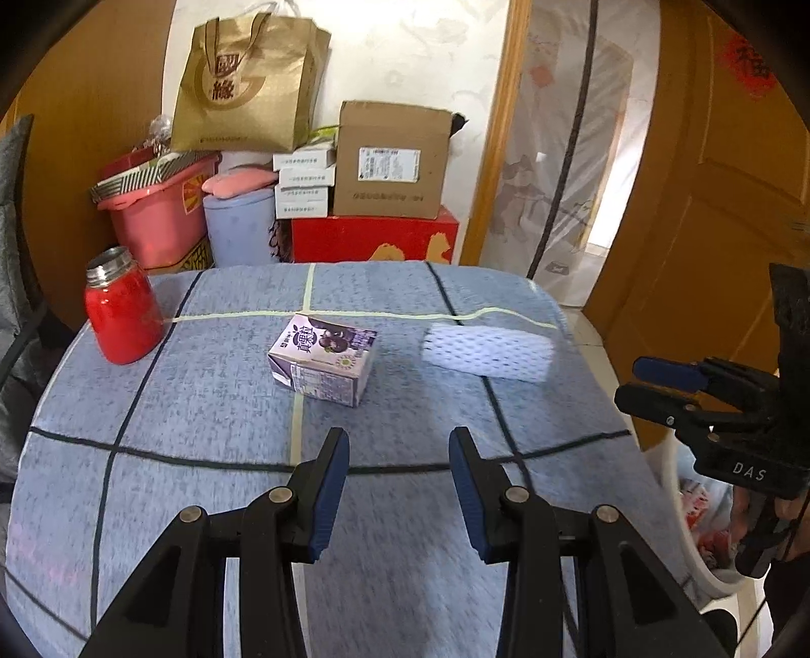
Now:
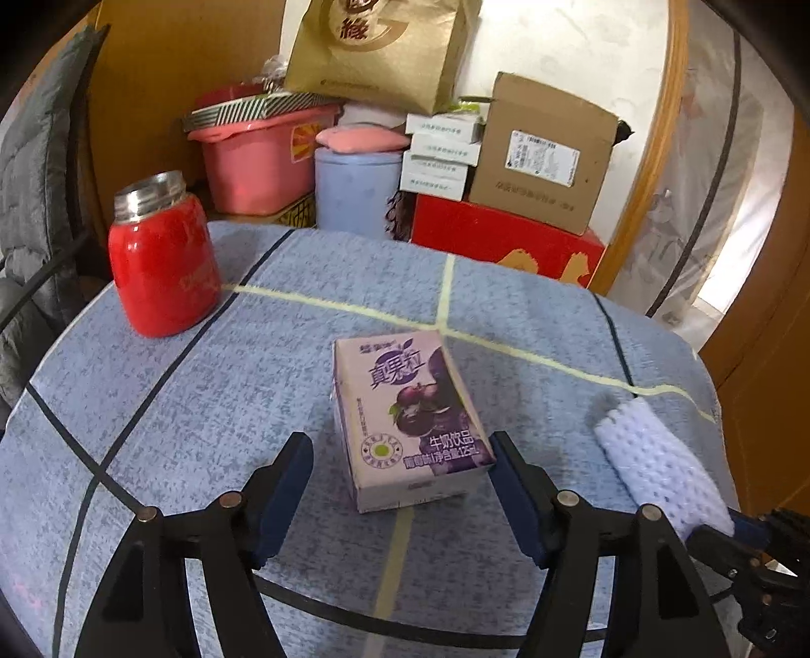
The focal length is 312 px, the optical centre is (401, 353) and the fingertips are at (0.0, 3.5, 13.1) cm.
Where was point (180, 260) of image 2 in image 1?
[139, 305]
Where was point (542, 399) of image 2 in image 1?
[377, 335]
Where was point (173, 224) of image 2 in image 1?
[129, 282]
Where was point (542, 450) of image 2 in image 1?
[378, 362]
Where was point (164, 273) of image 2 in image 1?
[129, 315]
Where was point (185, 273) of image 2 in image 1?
[143, 312]
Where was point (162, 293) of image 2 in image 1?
[130, 330]
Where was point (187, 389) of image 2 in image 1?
[161, 382]
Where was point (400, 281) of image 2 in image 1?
[278, 289]
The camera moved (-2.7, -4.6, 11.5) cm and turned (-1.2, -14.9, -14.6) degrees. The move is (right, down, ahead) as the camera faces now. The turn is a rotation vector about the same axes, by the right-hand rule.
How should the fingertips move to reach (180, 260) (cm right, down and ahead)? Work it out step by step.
Match in image 1: (139, 305)
Lens distortion: too large to triangulate
Estimated depth ≈ 15.6 cm
Right of the camera ≈ -14.1 cm
Down from the camera ≈ -6.0 cm
Offset = (right, down, depth) - fingertips = (-14.1, -6.0, 15.6) - (0.0, 3.5, 13.1) = (-14.1, -9.5, 2.5) cm
Between the fingers? no
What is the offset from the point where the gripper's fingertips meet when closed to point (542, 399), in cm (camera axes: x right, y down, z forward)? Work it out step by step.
Match in image 1: (377, 335)
Lens distortion: too large to triangulate
Estimated depth ≈ 17.3 cm
Right of the camera ≈ 8.5 cm
Down from the camera ≈ 2.8 cm
Offset = (right, down, depth) - fingertips = (8.5, 2.8, 17.3) - (0.0, 3.5, 13.1) = (8.5, -0.7, 4.2) cm
Between the fingers? no
